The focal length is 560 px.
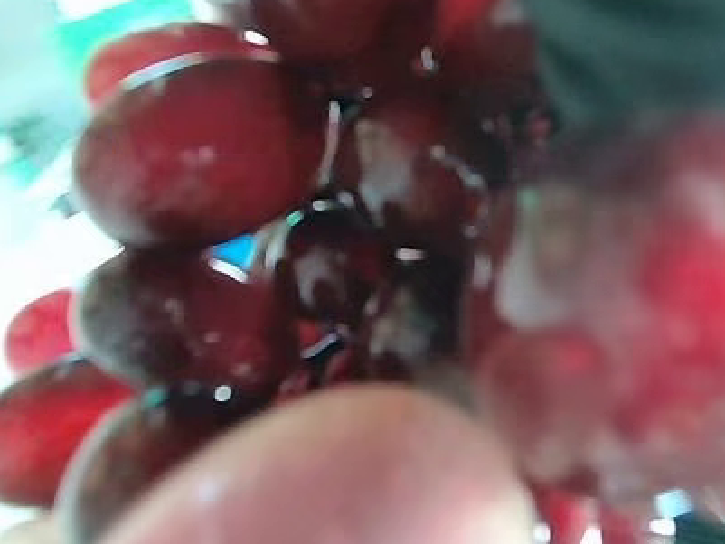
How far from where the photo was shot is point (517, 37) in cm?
6.5

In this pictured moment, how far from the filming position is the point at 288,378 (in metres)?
0.09

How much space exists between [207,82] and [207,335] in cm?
3.4

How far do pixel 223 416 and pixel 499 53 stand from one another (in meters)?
0.06

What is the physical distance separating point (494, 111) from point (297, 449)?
0.169 ft

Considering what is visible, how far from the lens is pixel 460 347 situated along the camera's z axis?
7.8cm

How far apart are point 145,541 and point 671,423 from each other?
0.199 ft

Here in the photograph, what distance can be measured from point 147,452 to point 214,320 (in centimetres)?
1.9

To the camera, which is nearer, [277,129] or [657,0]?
[657,0]

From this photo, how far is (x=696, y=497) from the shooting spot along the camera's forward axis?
0.202 feet

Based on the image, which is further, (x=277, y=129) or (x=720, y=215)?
(x=277, y=129)

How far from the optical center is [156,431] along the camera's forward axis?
7.9 centimetres

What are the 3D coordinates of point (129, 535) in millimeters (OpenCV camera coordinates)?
(-27, 30, 68)

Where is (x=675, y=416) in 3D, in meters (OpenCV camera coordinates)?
(0.033, 0.015, 0.057)

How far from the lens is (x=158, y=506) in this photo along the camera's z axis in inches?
2.62

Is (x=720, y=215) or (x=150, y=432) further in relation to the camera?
(x=150, y=432)

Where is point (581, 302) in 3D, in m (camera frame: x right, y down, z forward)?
(0.025, 0.003, 0.062)

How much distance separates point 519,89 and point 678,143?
0.02 m

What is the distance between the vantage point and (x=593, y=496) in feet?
0.23

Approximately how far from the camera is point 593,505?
7.7 centimetres

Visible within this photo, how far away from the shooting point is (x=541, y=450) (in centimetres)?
7.1
